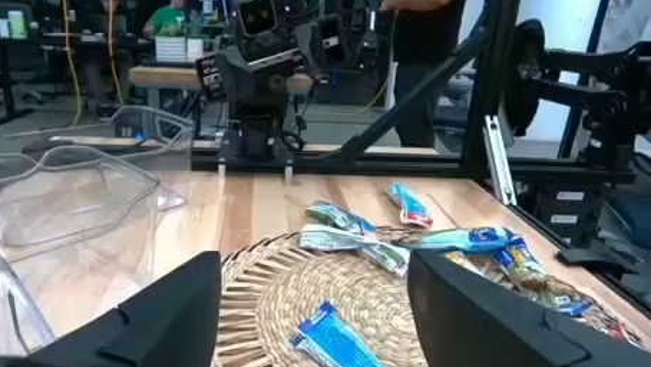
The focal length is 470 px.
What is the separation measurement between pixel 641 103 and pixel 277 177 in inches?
22.84

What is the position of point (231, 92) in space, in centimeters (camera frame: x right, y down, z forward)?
(-11.8, -11.3, 57.0)

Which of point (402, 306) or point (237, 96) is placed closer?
point (402, 306)

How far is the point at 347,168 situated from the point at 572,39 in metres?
2.969

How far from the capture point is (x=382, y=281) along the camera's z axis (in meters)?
0.456

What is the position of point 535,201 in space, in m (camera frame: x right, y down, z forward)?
(0.354, 0.031, 0.830)

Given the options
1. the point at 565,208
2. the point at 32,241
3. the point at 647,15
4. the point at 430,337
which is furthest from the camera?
the point at 647,15

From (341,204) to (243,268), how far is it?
0.754 ft

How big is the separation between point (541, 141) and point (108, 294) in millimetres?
3564

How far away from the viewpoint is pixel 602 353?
0.210 ft

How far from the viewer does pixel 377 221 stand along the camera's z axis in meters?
0.608

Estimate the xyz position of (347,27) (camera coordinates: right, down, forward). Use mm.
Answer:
(26, -195, 591)

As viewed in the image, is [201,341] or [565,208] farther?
[565,208]

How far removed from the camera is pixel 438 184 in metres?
0.759

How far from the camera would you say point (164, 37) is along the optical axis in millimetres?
2065

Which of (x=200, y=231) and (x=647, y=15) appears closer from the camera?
(x=200, y=231)

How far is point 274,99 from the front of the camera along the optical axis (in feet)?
2.277

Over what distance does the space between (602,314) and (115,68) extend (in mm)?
4161

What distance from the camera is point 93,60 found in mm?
3924

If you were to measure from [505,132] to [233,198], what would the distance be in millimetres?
490

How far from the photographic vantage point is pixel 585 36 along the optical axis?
3053 millimetres

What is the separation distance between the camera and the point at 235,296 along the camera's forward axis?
40.6 centimetres

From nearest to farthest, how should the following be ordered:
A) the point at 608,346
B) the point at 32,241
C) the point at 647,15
the point at 608,346 < the point at 32,241 < the point at 647,15
